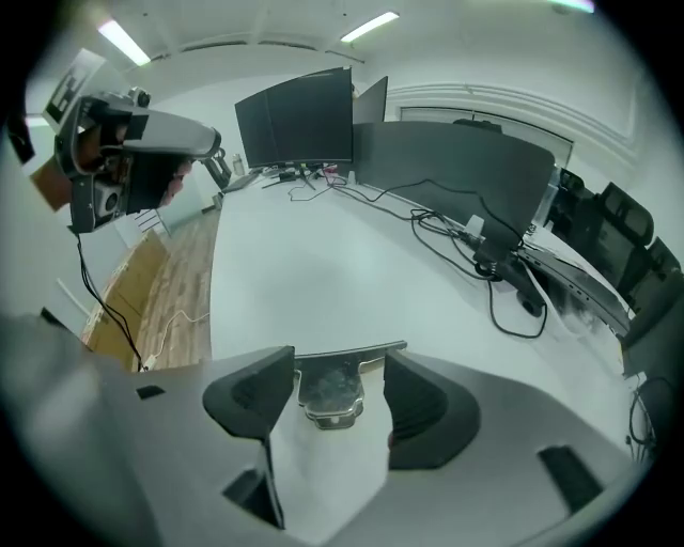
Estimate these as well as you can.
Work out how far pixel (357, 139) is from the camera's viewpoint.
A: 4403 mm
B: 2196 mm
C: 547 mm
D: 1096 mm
C
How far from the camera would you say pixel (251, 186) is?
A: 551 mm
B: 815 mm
B
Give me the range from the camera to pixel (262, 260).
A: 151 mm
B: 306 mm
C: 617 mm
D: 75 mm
B
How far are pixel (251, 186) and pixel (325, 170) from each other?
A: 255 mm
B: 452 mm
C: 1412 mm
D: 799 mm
B
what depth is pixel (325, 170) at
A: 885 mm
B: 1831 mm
A
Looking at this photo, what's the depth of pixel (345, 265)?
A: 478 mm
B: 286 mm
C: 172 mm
B
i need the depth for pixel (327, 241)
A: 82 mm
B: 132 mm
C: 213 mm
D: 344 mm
D
